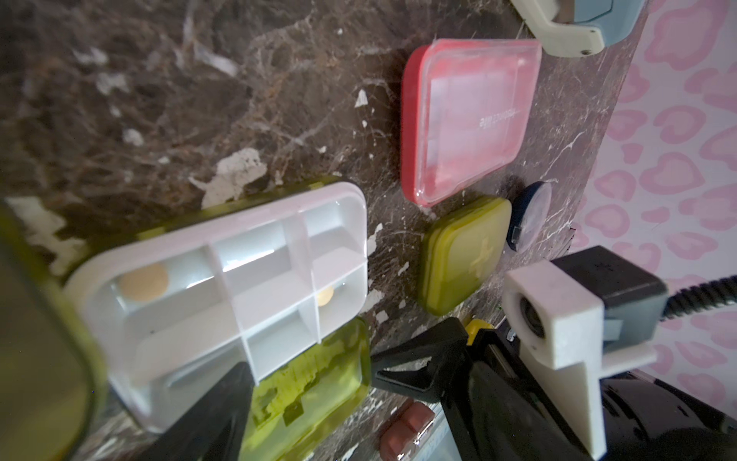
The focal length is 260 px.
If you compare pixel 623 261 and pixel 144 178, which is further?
pixel 623 261

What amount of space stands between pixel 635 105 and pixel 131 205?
2.383 feet

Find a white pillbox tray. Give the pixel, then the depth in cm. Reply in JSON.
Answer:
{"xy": [223, 287], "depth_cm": 8.6}

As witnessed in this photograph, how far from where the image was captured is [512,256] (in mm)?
335

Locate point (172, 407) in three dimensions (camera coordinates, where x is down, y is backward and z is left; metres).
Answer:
(0.054, -0.084, 0.061)

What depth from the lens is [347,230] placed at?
11.2 cm

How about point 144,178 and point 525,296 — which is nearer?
point 144,178

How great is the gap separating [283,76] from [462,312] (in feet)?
0.902

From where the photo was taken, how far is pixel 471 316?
308mm

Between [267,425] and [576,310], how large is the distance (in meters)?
0.153

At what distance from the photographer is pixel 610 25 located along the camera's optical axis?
158 mm

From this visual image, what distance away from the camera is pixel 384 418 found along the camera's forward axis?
237 mm

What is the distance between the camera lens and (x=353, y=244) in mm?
114

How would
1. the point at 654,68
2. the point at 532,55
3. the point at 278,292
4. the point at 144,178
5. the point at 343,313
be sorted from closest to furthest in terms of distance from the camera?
1. the point at 144,178
2. the point at 278,292
3. the point at 343,313
4. the point at 532,55
5. the point at 654,68

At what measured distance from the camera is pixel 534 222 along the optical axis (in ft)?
0.900

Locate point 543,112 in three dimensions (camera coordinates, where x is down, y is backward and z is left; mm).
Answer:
(-103, -242, -173)

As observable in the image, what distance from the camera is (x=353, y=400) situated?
0.592ft

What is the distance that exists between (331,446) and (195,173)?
202mm
